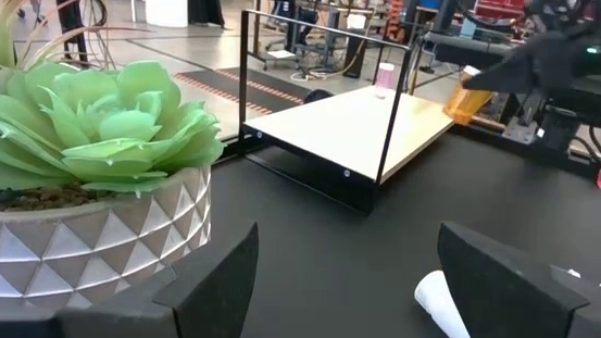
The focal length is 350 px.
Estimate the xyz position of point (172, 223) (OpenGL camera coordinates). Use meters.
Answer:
(-0.056, -0.024, -0.156)

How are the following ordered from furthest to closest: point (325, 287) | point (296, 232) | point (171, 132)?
point (296, 232) → point (325, 287) → point (171, 132)

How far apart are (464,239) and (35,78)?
16.9cm

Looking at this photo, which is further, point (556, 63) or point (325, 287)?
point (556, 63)

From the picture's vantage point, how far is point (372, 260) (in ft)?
0.989

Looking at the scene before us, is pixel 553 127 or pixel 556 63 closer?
pixel 556 63

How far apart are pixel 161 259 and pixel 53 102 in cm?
7.5

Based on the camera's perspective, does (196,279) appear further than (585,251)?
No

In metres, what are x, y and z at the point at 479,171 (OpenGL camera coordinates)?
(0.264, -0.003, -0.503)

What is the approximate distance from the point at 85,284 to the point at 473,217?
0.383 m

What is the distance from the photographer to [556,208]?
1.423 feet

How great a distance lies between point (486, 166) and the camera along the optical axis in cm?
51.7

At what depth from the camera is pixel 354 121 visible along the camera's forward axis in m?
0.482

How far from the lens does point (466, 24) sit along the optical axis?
92.4 cm

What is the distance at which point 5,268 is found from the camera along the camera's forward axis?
0.128m

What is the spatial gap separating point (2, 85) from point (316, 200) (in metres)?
0.274

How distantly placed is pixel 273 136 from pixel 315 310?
224 millimetres

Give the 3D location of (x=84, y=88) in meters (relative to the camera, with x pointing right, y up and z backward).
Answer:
(-0.090, 0.034, -0.151)

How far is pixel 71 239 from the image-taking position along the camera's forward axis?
0.425 feet

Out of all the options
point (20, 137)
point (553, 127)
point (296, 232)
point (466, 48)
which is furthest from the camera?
point (466, 48)

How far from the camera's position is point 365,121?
48.5cm

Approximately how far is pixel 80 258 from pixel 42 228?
0.056 ft

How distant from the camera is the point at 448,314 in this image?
236 millimetres
